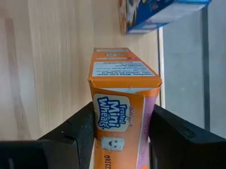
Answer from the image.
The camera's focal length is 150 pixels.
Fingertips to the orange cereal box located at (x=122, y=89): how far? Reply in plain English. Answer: I estimate 3.2 cm.
